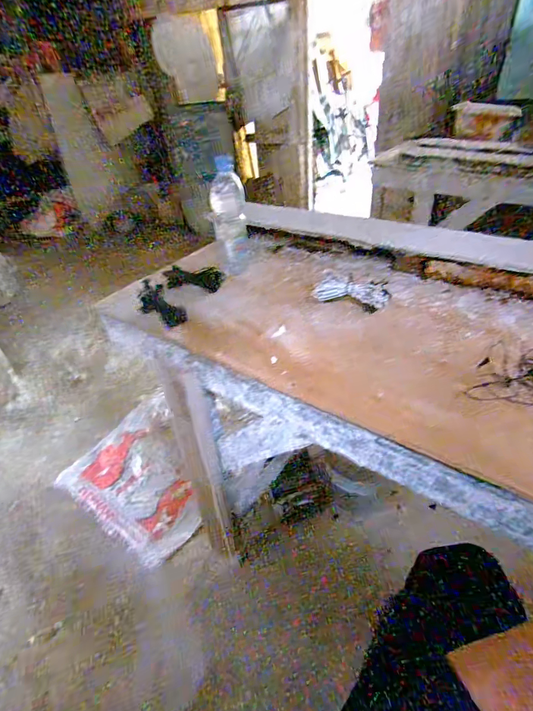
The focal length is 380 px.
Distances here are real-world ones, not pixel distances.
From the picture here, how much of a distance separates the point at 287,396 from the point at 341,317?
19.7 centimetres

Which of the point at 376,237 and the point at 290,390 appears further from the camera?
the point at 376,237

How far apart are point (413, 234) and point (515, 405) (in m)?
0.550

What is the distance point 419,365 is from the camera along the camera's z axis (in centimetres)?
59.4

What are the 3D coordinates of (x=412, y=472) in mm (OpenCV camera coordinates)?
(197, 158, 515)

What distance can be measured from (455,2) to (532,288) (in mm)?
1930

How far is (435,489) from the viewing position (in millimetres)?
503

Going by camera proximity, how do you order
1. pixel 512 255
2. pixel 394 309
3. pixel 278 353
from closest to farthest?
pixel 278 353 < pixel 394 309 < pixel 512 255

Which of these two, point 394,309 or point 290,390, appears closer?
point 290,390

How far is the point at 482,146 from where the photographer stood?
145.3 cm

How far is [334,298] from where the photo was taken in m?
0.735

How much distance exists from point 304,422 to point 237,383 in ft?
0.440

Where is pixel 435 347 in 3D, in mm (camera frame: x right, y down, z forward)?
(274, -13, 617)

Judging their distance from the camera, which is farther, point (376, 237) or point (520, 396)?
point (376, 237)

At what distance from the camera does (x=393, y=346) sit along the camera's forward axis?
0.629m

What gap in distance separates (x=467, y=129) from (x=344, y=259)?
3.624ft

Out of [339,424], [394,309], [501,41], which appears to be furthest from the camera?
[501,41]

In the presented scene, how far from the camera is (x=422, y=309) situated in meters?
0.733

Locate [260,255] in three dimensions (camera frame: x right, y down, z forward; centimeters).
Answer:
(-1.5, -23.5, 89.4)

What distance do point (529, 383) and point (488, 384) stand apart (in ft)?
0.168

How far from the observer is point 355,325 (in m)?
0.674

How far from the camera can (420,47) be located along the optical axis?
200.5 centimetres

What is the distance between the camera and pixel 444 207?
1.501m
